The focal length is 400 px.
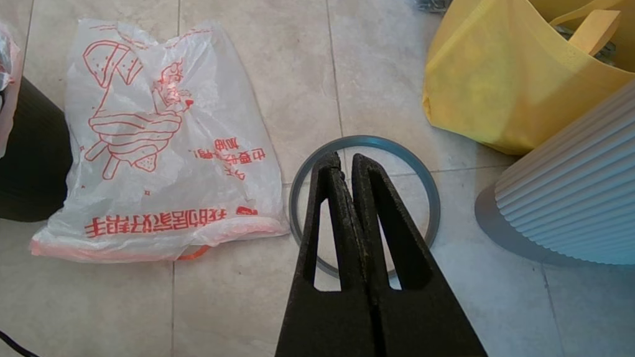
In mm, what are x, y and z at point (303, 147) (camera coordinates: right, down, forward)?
(-27, -57, 727)

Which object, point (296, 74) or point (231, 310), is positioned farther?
point (296, 74)

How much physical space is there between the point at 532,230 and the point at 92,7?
0.92 metres

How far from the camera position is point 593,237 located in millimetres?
476

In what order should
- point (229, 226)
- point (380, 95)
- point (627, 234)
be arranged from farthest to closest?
point (380, 95), point (229, 226), point (627, 234)

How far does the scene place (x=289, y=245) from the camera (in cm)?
66.8

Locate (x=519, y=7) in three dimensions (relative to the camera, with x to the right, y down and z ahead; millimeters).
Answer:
(215, -183, 423)

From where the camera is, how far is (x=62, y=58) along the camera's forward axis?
0.78 metres

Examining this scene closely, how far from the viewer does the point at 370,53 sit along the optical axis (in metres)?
0.79

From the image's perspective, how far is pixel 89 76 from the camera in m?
0.64

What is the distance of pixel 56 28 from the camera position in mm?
802

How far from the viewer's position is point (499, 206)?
1.952ft

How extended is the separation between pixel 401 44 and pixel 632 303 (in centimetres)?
61.5

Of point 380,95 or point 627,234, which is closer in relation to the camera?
point 627,234

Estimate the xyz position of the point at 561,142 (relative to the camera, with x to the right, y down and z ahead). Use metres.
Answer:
(0.277, -0.041, 0.450)

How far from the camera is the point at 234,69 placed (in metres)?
0.70

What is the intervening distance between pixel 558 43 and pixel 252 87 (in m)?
0.50

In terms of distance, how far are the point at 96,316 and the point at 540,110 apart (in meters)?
0.73

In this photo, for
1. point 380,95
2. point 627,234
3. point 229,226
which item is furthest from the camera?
point 380,95

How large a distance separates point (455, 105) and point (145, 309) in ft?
2.00

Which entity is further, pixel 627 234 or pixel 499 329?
pixel 499 329

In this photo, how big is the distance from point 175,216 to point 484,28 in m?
0.53

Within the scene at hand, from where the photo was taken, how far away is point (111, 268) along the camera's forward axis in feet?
2.16
